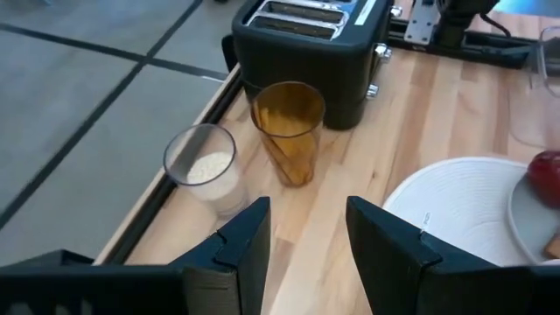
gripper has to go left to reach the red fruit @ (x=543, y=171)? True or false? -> false
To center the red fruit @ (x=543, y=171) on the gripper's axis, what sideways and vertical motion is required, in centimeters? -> 34.3 cm right and 8.8 cm down
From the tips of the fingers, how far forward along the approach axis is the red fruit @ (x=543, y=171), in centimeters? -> 25.7 cm
